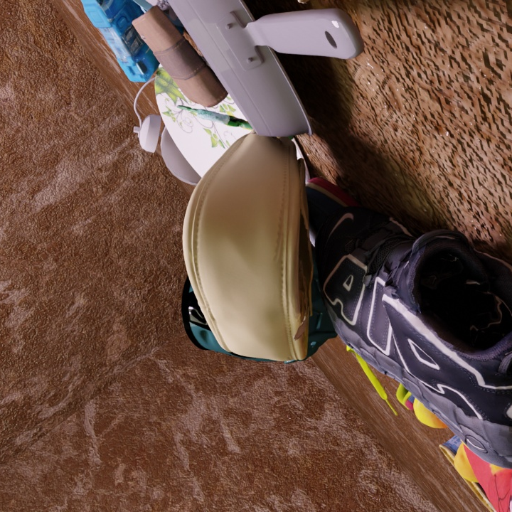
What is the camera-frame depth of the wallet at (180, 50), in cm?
61.4
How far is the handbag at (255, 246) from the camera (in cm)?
57.5
